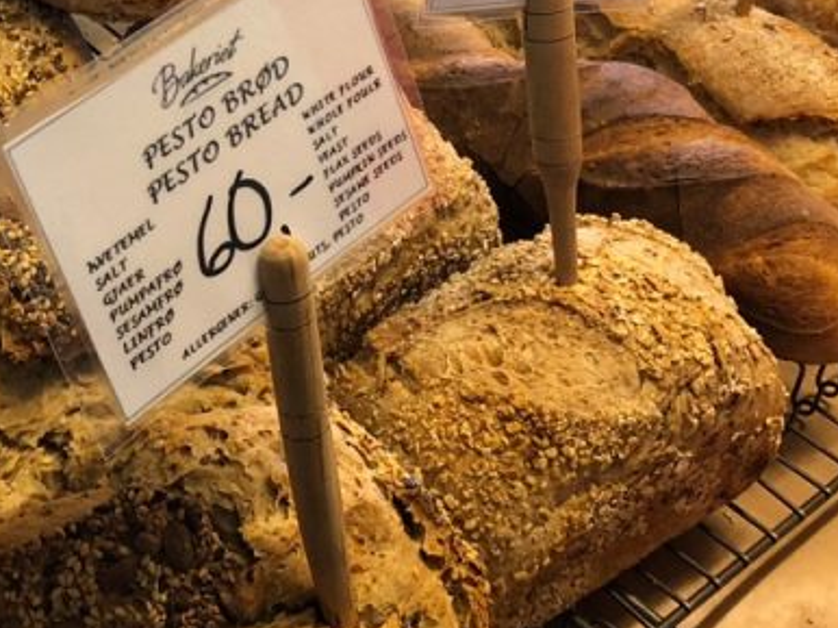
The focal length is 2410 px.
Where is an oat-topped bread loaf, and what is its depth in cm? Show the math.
Position in the image: (572, 409)
Edge pixels: (385, 440), (776, 368)
Size in the image = √((776 - 385)² + (440 - 368)²) = 398 px
Actual size ≈ 16.1 cm
Depth = focal length × actual size / size in the image = 2410 × 16.1 / 398 = 97.5 cm
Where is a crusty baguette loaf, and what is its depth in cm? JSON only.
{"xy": [661, 181], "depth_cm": 109.3}
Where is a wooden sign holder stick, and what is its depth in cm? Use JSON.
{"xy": [307, 420], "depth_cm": 79.7}
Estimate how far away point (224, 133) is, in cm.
82.9
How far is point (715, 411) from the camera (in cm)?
98.3
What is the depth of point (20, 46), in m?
1.131
